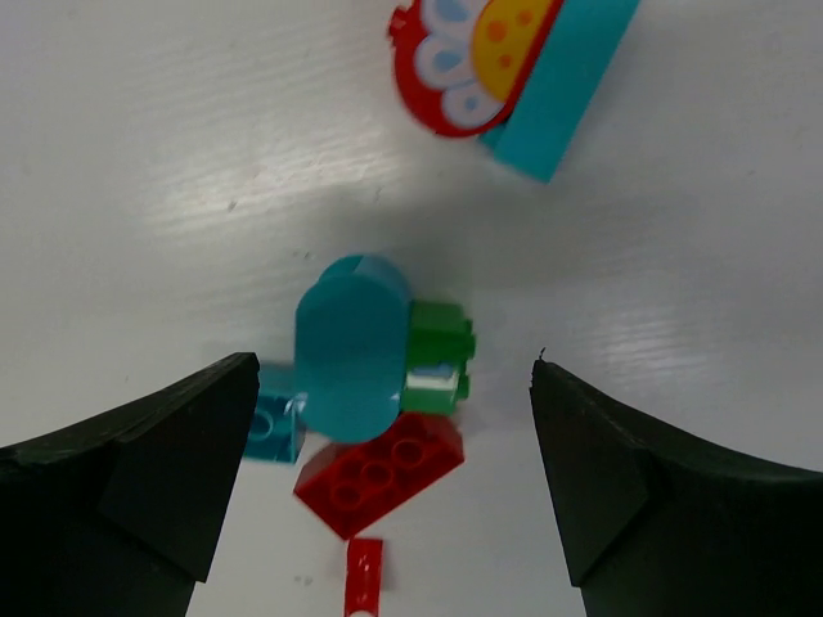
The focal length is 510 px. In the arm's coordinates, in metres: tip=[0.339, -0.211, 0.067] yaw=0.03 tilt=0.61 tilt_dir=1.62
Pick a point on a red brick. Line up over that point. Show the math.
Red brick: pixel (382, 473)
Where the gripper would land: (394, 345)
Error right in the picture ≈ -0.006 m
Error up in the picture ≈ -0.058 m
Picture right, in the arm's axes = (cos(yaw), sin(yaw)) = (cos(0.03), sin(0.03)) = (1.000, 0.030)
Picture up, in the arm's axes = (-sin(yaw), cos(yaw)) = (-0.030, 1.000)
Move = error right × picture right + error up × picture up = -0.006 × (1.000, 0.030) + (-0.058) × (-0.030, 1.000) = (-0.004, -0.058) m
Target = tip + move = (0.339, -0.211) + (-0.004, -0.058) = (0.335, -0.269) m
Length of the move = √((-0.004)² + (-0.058)²) = 0.058 m
Already lined up (within 0.02 m)? 0.058 ≥ 0.02, so no
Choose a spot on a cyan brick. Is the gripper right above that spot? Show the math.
Cyan brick: pixel (560, 91)
Where the gripper would land: (394, 345)
Error right in the picture ≈ 0.048 m
Error up in the picture ≈ 0.080 m
Picture right, in the arm's axes = (cos(yaw), sin(yaw)) = (cos(0.03), sin(0.03)) = (1.000, 0.030)
Picture up, in the arm's axes = (-sin(yaw), cos(yaw)) = (-0.030, 1.000)
Move = error right × picture right + error up × picture up = 0.048 × (1.000, 0.030) + 0.080 × (-0.030, 1.000) = (0.046, 0.081) m
Target = tip + move = (0.339, -0.211) + (0.046, 0.081) = (0.385, -0.130) m
Length of the move = √(0.046² + 0.081²) = 0.093 m
Lined up (within 0.02 m)? 0.093 ≥ 0.02, so no
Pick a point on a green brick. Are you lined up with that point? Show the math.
Green brick: pixel (441, 359)
Where the gripper would land: (394, 345)
Error right in the picture ≈ 0.016 m
Error up in the picture ≈ -0.004 m
Picture right, in the arm's axes = (cos(yaw), sin(yaw)) = (cos(0.03), sin(0.03)) = (1.000, 0.030)
Picture up, in the arm's axes = (-sin(yaw), cos(yaw)) = (-0.030, 1.000)
Move = error right × picture right + error up × picture up = 0.016 × (1.000, 0.030) + (-0.004) × (-0.030, 1.000) = (0.016, -0.004) m
Target = tip + move = (0.339, -0.211) + (0.016, -0.004) = (0.355, -0.215) m
Length of the move = √(0.016² + (-0.004)²) = 0.016 m
Lined up (within 0.02 m)? 0.016 < 0.02, so yes
